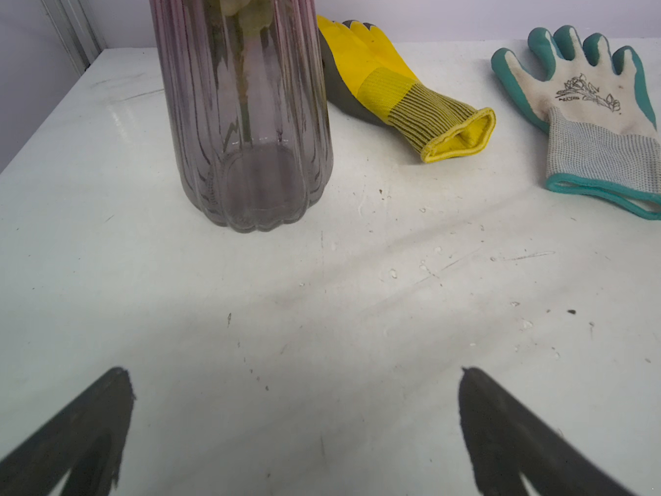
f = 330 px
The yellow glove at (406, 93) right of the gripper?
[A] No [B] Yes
[B] Yes
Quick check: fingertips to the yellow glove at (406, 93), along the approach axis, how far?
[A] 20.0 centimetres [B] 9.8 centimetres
[A] 20.0 centimetres
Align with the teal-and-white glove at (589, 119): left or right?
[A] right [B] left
[A] right
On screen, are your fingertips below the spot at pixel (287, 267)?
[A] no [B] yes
[B] yes
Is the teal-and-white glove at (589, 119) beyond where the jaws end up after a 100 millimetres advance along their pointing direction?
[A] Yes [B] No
[A] Yes
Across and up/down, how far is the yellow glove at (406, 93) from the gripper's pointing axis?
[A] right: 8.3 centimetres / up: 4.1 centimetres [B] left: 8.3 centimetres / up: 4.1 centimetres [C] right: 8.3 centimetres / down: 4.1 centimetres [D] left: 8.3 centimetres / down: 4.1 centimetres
[A] right: 8.3 centimetres / up: 4.1 centimetres
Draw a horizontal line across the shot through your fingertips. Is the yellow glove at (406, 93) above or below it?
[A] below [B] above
[B] above
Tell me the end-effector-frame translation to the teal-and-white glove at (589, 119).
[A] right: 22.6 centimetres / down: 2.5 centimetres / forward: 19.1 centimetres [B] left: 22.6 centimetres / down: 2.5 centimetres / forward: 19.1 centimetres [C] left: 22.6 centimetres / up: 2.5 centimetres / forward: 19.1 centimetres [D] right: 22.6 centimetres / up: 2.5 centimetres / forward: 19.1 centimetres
[D] right: 22.6 centimetres / up: 2.5 centimetres / forward: 19.1 centimetres
